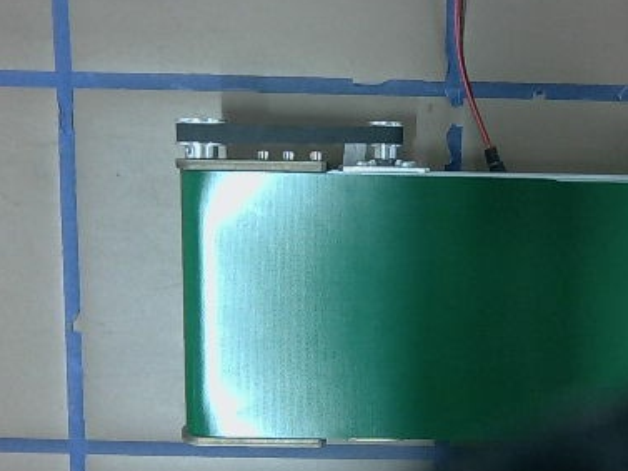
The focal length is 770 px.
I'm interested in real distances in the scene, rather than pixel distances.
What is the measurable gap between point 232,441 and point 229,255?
106 mm

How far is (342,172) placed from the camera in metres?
0.414

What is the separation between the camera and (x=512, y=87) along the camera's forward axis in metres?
0.466

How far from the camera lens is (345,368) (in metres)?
0.429

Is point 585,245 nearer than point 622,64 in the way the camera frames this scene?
Yes

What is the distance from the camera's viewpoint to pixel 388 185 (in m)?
0.412

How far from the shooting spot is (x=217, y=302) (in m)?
0.431

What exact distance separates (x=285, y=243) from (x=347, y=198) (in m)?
0.041

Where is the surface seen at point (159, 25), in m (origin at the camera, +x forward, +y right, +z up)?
(0.483, -0.093, 0.128)

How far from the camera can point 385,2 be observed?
467 millimetres

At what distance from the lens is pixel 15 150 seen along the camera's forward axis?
0.504 meters

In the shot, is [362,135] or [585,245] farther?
[362,135]

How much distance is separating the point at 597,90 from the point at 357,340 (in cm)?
21.4

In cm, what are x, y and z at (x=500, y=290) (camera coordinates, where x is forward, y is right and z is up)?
(41.5, 10.2, -3.0)

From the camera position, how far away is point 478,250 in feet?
1.355

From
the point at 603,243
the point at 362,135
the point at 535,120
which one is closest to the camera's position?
the point at 603,243

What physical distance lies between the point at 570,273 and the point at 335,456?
205mm

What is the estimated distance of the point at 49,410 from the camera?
529mm

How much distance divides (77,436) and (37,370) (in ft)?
0.168

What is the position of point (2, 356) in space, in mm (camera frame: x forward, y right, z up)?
(526, -200, -79)

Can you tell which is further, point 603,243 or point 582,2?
point 582,2

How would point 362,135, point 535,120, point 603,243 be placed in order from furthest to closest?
1. point 535,120
2. point 362,135
3. point 603,243

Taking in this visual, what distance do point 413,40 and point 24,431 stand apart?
359mm
